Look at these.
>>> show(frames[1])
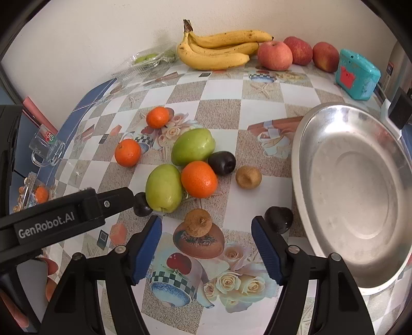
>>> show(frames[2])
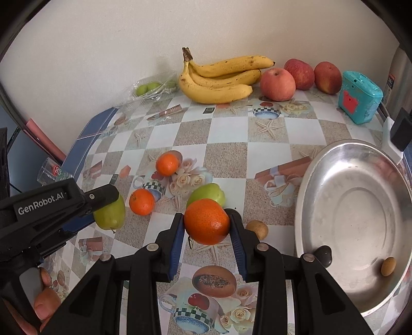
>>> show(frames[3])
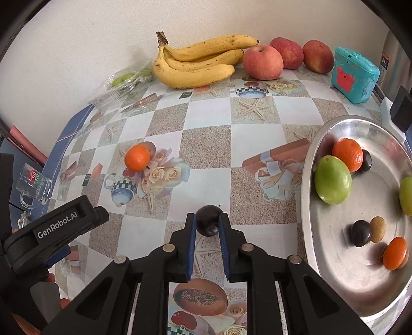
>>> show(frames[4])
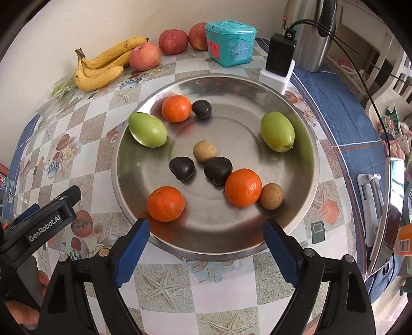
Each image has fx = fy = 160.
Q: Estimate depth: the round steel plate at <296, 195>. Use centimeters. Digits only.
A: 14.1
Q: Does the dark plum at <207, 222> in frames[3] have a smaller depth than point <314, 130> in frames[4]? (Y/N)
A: Y
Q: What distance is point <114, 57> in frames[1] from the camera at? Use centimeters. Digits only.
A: 38.9
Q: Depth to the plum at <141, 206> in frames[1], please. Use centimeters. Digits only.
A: 15.8
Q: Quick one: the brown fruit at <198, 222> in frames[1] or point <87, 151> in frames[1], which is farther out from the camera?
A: point <87, 151> in frames[1]
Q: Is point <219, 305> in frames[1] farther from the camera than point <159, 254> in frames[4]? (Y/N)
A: N
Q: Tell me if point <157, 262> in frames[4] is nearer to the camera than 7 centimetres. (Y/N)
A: N
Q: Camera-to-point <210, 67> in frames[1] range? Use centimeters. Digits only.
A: 27.1
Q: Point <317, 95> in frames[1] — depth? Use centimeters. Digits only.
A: 19.2
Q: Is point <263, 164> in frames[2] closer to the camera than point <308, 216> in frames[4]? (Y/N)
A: N
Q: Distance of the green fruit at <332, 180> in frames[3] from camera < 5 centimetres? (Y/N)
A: N
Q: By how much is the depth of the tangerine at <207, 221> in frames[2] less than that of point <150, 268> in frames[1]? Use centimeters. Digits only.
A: 3.7
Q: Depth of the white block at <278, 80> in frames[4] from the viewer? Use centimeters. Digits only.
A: 19.6
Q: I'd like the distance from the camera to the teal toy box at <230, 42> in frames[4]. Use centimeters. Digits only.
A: 19.8
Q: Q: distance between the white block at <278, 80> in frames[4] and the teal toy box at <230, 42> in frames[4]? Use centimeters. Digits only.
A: 10.8
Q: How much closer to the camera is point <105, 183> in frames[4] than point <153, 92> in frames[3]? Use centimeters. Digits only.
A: 12.0
